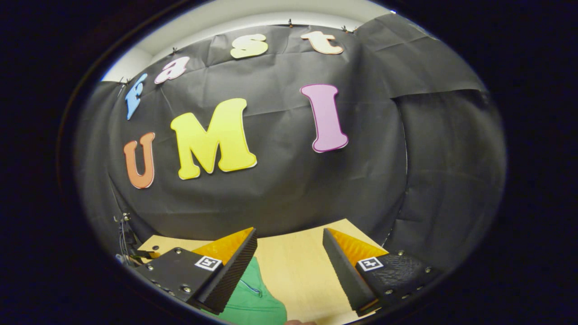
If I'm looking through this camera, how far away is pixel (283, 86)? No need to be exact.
around 53 cm
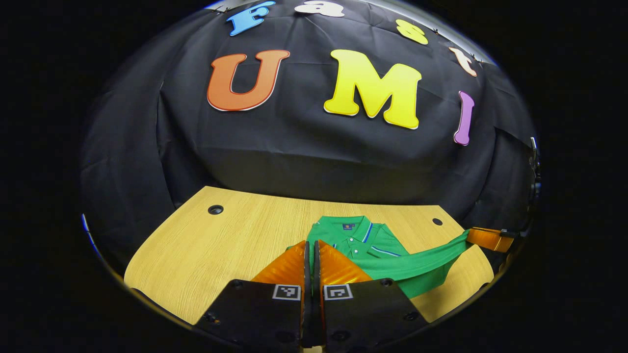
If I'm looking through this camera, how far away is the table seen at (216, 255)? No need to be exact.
around 26 cm
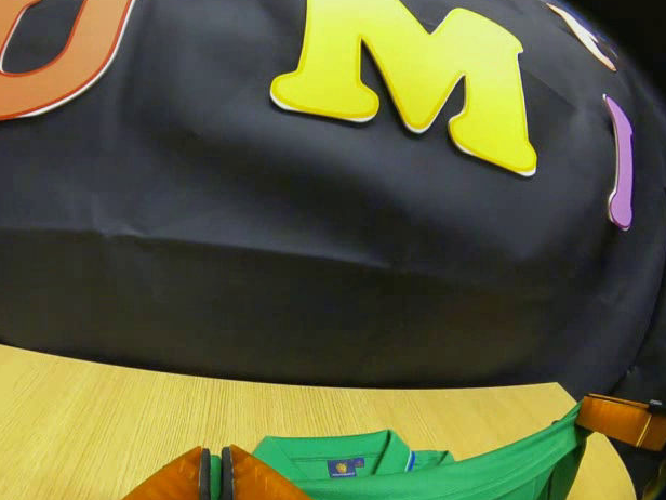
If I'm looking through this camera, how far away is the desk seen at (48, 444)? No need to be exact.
around 17 cm
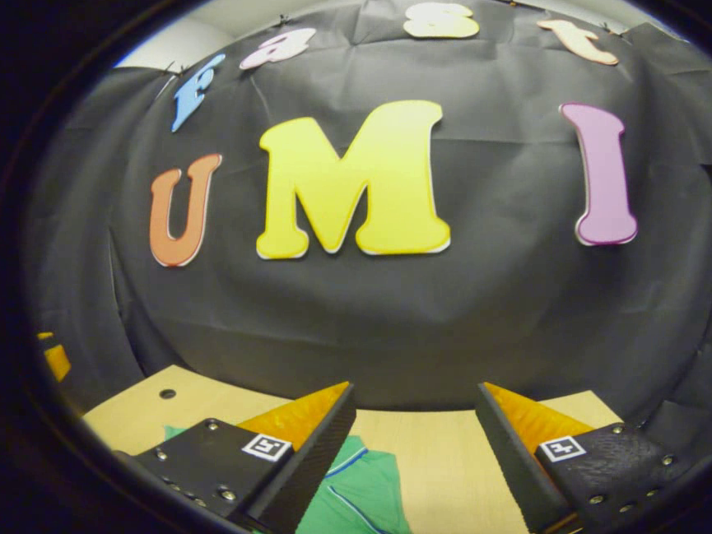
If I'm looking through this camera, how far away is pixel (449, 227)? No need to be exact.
around 39 cm
